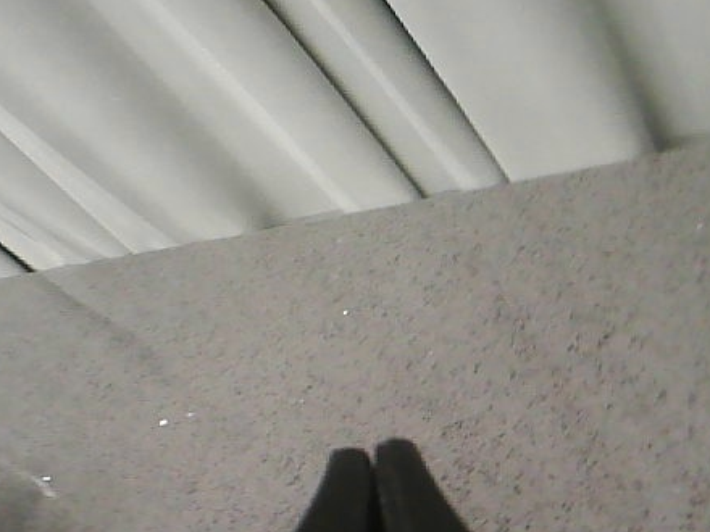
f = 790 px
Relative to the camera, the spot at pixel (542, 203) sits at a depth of 0.49 m.
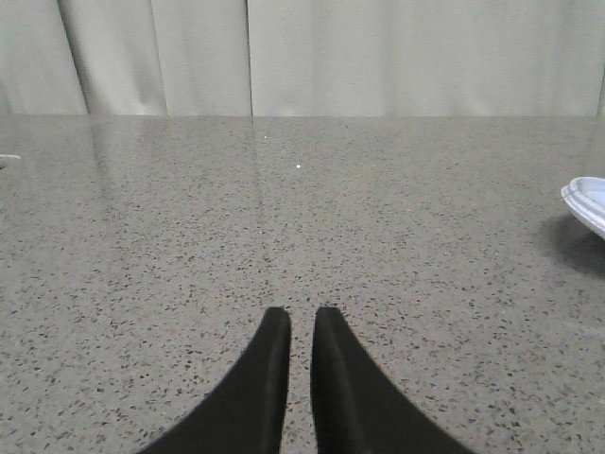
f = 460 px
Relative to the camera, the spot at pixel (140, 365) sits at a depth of 0.22 m.
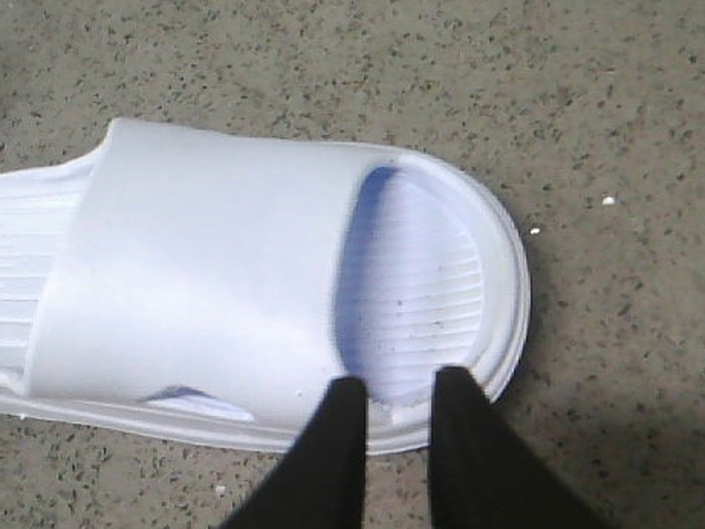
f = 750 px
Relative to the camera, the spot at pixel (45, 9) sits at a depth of 0.36 m.
